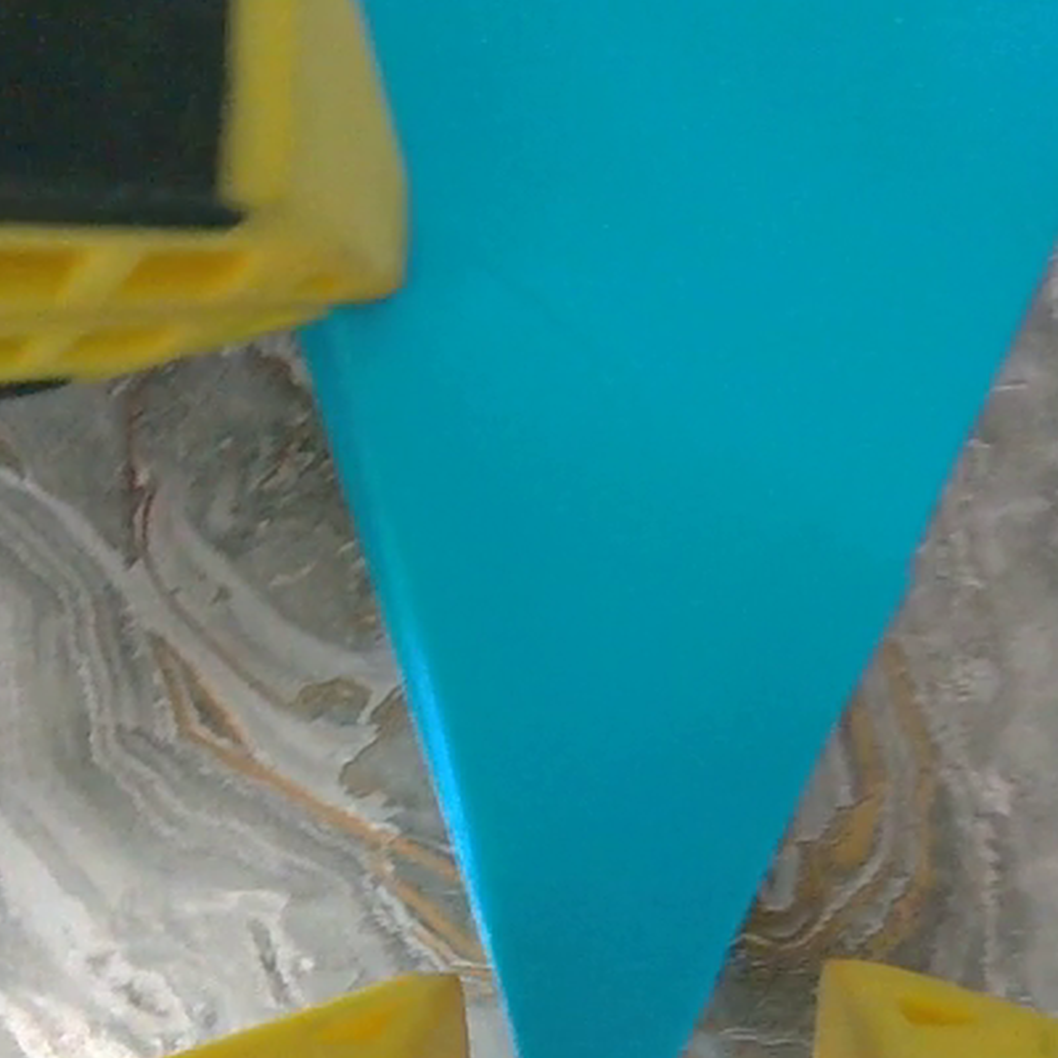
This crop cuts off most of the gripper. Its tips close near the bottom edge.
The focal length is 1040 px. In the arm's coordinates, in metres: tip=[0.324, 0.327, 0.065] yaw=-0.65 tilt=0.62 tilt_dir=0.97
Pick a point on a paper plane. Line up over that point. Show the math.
Paper plane: at (657, 472)
Spot straight below the gripper: (654, 966)
Error right in the picture ≈ 0.002 m
Error up in the picture ≈ 0.060 m
Picture right, in the arm's axes = (cos(yaw), sin(yaw)) = (cos(-0.65), sin(-0.65)) = (0.796, -0.605)
Picture up, in the arm's axes = (-sin(yaw), cos(yaw)) = (0.605, 0.796)
Move = error right · picture right + error up · picture up = 0.002 · (0.796, -0.605) + 0.060 · (0.605, 0.796) = (0.038, 0.047) m
New position = tip + move = (0.324, 0.327) + (0.038, 0.047) = (0.362, 0.374) m
Length of the move = √(0.038² + 0.047²) = 0.060 m
Lined up before moving (within 0.02 m)? 0.060 ≥ 0.02, so no
